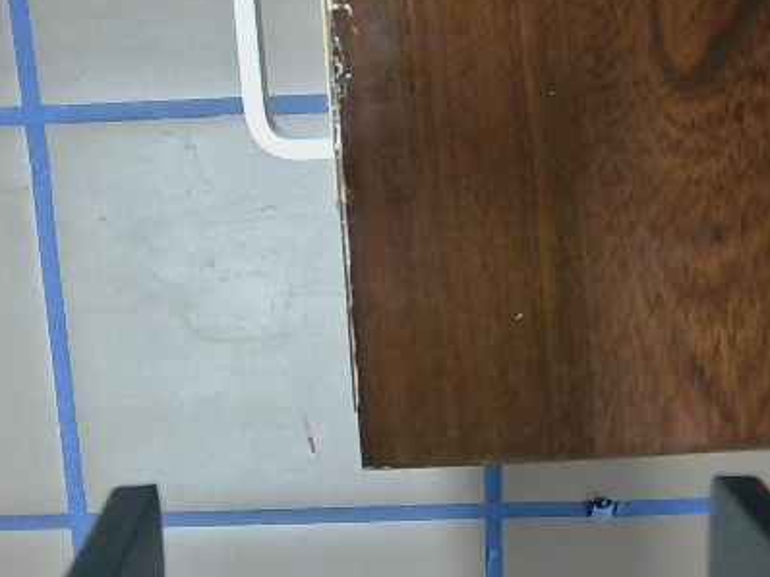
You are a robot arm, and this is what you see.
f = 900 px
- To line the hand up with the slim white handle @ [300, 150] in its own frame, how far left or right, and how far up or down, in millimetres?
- left 35 millimetres; up 49 millimetres
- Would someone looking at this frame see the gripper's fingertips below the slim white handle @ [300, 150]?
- yes
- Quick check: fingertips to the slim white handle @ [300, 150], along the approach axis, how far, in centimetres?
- roughly 17 centimetres
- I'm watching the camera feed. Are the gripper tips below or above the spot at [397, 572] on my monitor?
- above
